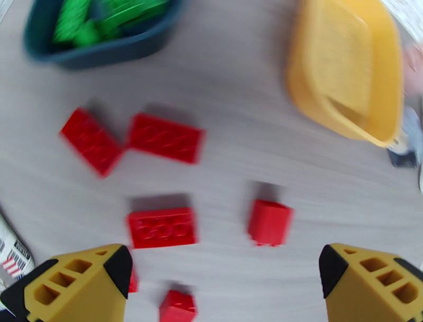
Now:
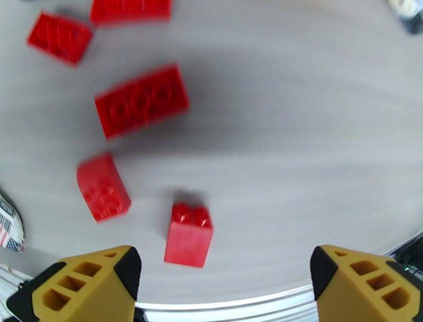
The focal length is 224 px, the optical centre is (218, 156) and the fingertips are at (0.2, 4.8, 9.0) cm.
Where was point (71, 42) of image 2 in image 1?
[101, 151]
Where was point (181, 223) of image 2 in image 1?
[173, 303]
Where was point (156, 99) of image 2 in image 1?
[175, 230]
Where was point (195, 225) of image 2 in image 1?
[183, 307]
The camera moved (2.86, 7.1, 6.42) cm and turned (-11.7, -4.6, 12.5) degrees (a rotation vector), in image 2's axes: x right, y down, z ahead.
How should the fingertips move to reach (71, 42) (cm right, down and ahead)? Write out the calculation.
Same point in image 1: (101, 151)
Lens distortion: too large to triangulate
Depth ≈ 12.0 cm
Right of the camera ≈ -11.2 cm
Down from the camera ≈ -8.7 cm
Offset = (right, down, depth) - fingertips = (-11.2, -8.7, 12.0) - (0.2, 4.8, 9.0) = (-11.4, -13.5, 3.0) cm
If I closed now, would that point be between the fingertips? no
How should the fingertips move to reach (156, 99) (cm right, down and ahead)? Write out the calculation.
Same point in image 1: (175, 230)
Lens distortion: too large to triangulate
Depth ≈ 14.1 cm
Right of the camera ≈ -4.1 cm
Down from the camera ≈ -3.8 cm
Offset = (right, down, depth) - fingertips = (-4.1, -3.8, 14.1) - (0.2, 4.8, 9.0) = (-4.3, -8.6, 5.1) cm
If I closed now, would that point be between the fingertips? no
